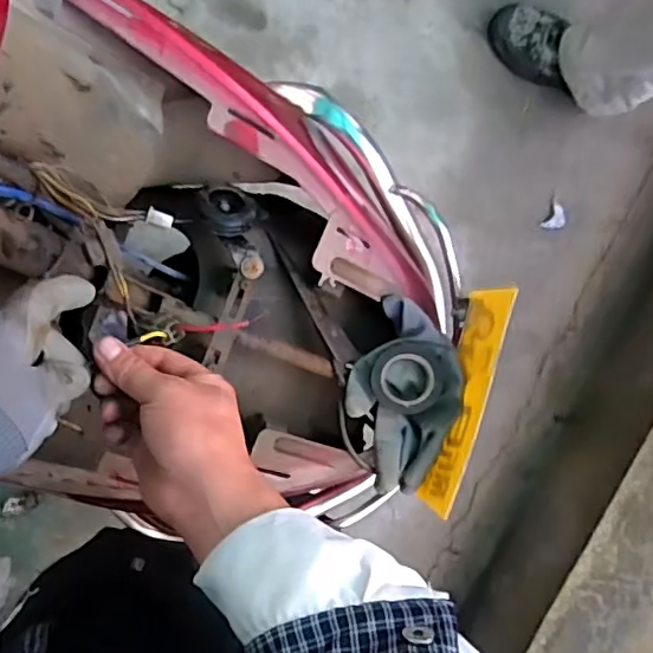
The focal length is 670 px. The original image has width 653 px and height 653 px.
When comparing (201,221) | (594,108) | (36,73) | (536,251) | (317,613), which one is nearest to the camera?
(317,613)

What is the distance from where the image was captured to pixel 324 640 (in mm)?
296

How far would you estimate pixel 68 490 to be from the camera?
1.683 ft

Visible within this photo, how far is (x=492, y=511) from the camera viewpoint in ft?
3.99

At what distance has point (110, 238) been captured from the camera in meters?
0.47

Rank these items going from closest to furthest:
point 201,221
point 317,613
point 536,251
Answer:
1. point 317,613
2. point 201,221
3. point 536,251

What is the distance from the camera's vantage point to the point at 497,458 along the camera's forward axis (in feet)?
3.99

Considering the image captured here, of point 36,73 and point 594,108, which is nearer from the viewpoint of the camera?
point 36,73

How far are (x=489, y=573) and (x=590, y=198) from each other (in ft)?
2.17

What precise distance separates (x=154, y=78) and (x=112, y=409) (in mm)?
286

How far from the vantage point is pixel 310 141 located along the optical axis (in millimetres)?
653

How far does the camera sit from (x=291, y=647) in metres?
0.30

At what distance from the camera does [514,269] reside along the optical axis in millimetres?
1242

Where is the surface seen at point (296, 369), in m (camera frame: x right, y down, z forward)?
(-0.035, 0.047, 0.653)

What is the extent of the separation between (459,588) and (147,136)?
977 millimetres

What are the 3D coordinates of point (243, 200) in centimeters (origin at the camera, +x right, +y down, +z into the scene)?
(-7.8, -10.4, 58.9)

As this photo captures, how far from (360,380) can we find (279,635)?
0.36 m

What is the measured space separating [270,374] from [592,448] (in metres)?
0.76

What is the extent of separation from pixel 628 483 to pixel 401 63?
2.431 feet

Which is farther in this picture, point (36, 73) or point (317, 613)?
point (36, 73)

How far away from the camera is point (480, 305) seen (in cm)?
65.3

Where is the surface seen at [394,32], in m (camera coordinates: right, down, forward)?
(0.090, -0.451, 1.155)
